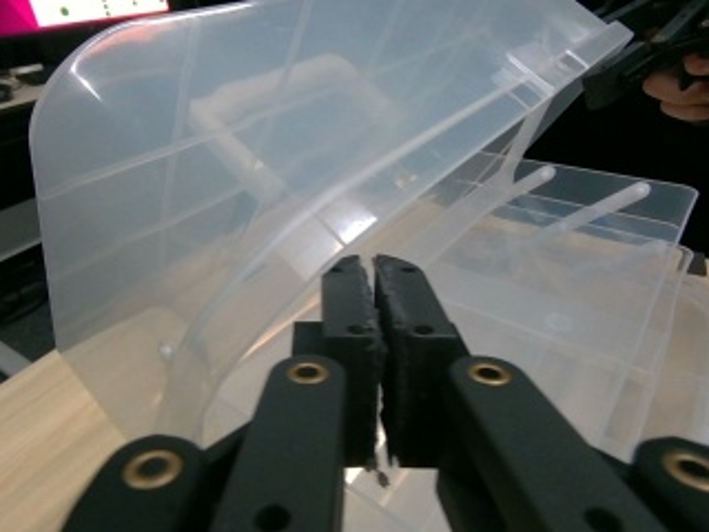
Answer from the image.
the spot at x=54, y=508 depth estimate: 322 millimetres
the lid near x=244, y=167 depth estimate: 128 millimetres
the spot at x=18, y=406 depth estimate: 403 millimetres
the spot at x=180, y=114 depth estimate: 134 millimetres
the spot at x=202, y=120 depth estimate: 134 millimetres
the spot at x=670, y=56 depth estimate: 282 millimetres
